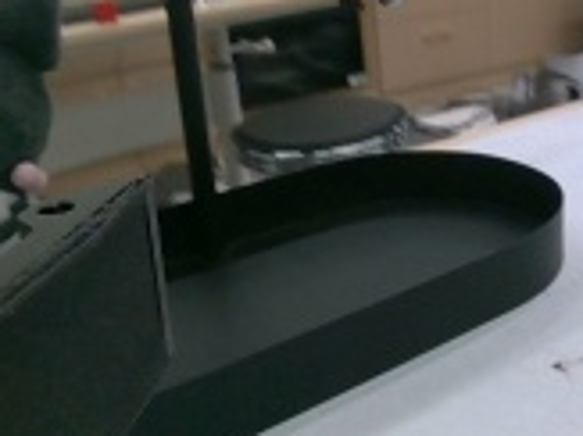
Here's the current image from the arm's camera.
Pick the farther one: the point at (509, 405) or the tray @ (416, 259).
the tray @ (416, 259)
What is the depth value of the point at (227, 198)?
about 0.414 m
farther from camera: the point at (384, 198) than the point at (119, 148)? Answer yes or no.
no
From the camera, how far is the point at (366, 33)?
about 3.007 m
Compute the depth of the point at (470, 176) in camera coordinates.
about 0.428 m
Find the depth of the point at (98, 69).
about 2.445 m
Please give distance of the point at (227, 198) from the tray @ (416, 259).
about 0.103 m
Distance between the point at (384, 198) and the point at (366, 33) please
about 2.670 m
